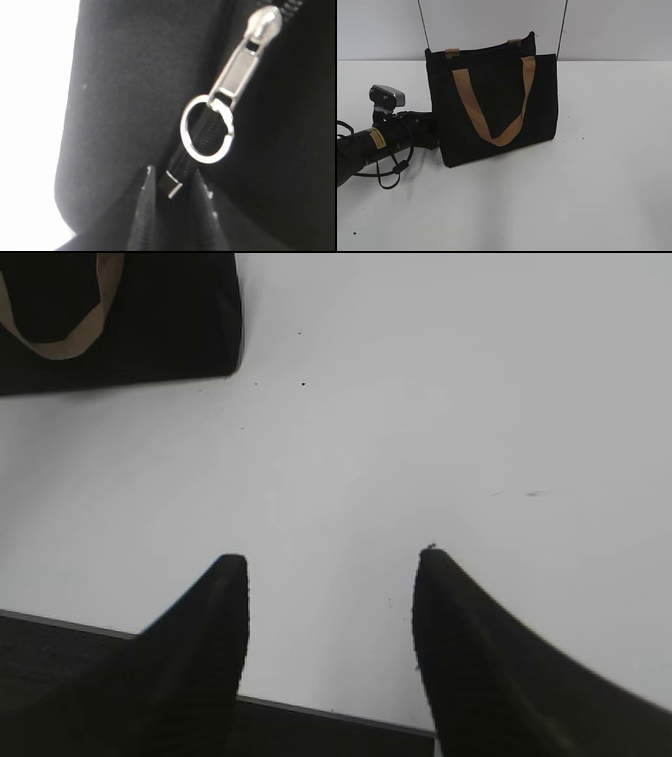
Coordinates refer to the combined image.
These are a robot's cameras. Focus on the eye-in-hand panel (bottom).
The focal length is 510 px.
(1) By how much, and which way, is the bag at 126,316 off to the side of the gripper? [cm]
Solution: left 15.1 centimeters
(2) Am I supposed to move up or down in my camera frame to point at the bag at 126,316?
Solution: up
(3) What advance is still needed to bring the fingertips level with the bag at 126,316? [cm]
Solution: 31.8 centimeters
